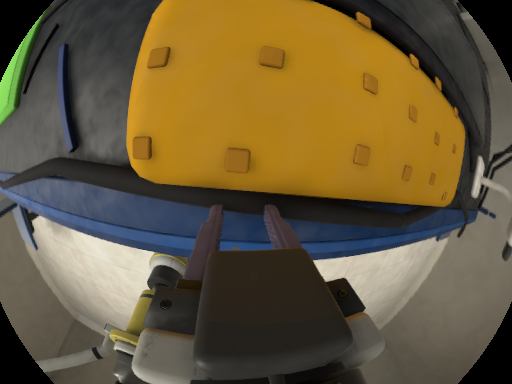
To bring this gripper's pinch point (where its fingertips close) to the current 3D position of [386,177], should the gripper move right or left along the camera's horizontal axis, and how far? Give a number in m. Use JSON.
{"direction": "right", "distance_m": 0.134}

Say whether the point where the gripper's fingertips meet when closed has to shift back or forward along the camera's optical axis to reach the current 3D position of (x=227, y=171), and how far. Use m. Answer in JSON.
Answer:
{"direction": "back", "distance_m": 0.062}

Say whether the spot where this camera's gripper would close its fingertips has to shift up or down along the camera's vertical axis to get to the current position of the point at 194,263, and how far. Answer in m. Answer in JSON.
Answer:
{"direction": "down", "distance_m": 0.018}

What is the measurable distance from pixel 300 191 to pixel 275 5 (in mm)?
154

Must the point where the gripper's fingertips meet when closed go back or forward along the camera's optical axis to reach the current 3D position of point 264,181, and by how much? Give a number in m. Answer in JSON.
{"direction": "back", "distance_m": 0.048}

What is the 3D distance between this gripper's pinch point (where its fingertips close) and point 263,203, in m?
0.022

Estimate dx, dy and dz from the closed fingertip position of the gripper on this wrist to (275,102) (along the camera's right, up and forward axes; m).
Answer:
(0.025, 0.077, -0.071)

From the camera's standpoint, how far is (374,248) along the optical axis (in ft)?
0.784

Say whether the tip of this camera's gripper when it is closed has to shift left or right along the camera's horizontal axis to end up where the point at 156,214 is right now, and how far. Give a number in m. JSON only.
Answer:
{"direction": "left", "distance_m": 0.106}

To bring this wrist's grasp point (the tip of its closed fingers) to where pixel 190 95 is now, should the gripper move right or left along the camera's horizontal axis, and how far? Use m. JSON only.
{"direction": "left", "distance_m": 0.029}

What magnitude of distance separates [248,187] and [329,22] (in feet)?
0.507

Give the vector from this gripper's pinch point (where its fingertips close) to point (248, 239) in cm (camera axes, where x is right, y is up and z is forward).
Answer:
(0.3, -3.7, 3.1)

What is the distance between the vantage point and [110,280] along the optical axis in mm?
1186

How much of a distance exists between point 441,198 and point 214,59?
0.362 m

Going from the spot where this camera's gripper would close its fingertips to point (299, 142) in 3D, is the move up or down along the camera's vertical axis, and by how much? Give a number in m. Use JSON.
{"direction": "up", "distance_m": 0.053}

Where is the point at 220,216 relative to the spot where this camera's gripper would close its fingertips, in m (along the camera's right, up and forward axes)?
(-0.018, 0.000, -0.029)

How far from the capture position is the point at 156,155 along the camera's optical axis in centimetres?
9.9

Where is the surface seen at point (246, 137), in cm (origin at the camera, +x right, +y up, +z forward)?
(-0.6, 3.4, 10.2)

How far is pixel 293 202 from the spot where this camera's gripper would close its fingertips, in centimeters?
5.3

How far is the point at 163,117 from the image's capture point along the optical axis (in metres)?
0.090
